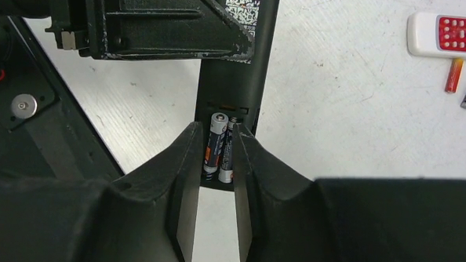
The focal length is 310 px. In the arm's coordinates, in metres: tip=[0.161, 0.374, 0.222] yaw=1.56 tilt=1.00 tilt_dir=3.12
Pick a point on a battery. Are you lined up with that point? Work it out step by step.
Battery: at (219, 122)
Where the gripper would land if lowered straight down: (215, 129)
Offset right in the picture ≈ 0.002 m
Offset up in the picture ≈ 0.004 m
Picture right, in the arm's axes = (cos(yaw), sin(yaw)) = (cos(1.56), sin(1.56)) = (0.011, 1.000)
Picture up, in the arm's axes = (-sin(yaw), cos(yaw)) = (-1.000, 0.011)
Move = offset right × picture right + offset up × picture up = 0.002 × (0.011, 1.000) + 0.004 × (-1.000, 0.011) = (-0.004, 0.002) m
Target = tip + move = (0.161, 0.374) + (-0.004, 0.002) = (0.157, 0.376) m
Distance to move = √((-0.004)² + 0.002²) = 0.004 m
Lined up (within 0.02 m)? 0.004 < 0.02, so yes
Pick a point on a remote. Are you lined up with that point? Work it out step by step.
Remote: at (435, 34)
Where the gripper would land if lowered straight down: (215, 129)
Offset right in the picture ≈ 0.266 m
Offset up in the picture ≈ 0.115 m
Picture right, in the arm's axes = (cos(yaw), sin(yaw)) = (cos(1.56), sin(1.56)) = (0.011, 1.000)
Picture up, in the arm's axes = (-sin(yaw), cos(yaw)) = (-1.000, 0.011)
Move = offset right × picture right + offset up × picture up = 0.266 × (0.011, 1.000) + 0.115 × (-1.000, 0.011) = (-0.112, 0.267) m
Target = tip + move = (0.161, 0.374) + (-0.112, 0.267) = (0.049, 0.641) m
Distance to move = √((-0.112)² + 0.267²) = 0.290 m
Lined up (within 0.02 m)? 0.290 ≥ 0.02, so no
